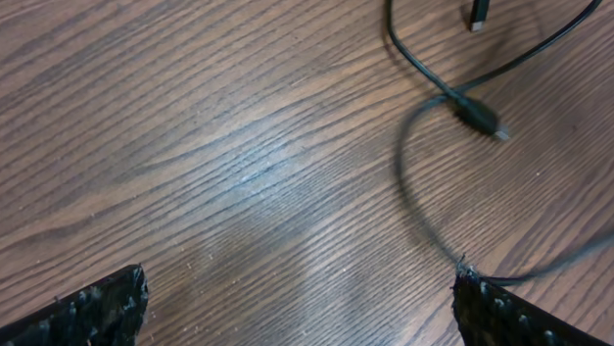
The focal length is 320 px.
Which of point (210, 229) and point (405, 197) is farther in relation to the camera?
point (405, 197)

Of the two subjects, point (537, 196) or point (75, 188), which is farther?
point (537, 196)

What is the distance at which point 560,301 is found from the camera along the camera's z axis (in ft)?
0.699

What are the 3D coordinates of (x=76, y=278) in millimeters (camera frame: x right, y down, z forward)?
(-126, 58, 171)

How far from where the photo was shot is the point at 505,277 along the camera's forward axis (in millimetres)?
210

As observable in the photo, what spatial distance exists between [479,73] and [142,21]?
0.239 m

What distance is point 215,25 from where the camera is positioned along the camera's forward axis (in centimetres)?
21.1

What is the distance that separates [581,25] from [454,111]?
0.146 metres

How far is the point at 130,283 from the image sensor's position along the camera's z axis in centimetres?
8.6

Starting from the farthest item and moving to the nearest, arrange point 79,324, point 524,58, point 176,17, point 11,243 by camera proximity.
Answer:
point 524,58, point 176,17, point 11,243, point 79,324

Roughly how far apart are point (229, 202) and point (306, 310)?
7.8cm

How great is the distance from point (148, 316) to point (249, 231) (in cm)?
7.0

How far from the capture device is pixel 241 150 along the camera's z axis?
0.198 meters

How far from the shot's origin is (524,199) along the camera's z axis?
223 millimetres

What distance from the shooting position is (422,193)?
0.695 feet

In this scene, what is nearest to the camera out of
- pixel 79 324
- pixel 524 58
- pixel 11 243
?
pixel 79 324

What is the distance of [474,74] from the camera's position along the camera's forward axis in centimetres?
23.6

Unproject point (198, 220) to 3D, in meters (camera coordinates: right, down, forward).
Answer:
(-0.064, 0.028, 0.186)

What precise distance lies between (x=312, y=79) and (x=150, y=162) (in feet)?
0.379

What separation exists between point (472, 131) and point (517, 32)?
0.319ft

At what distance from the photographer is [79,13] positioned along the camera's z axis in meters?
0.198

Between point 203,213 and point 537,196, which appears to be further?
point 537,196

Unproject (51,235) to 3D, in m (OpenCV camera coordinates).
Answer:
(-0.141, 0.035, 0.173)
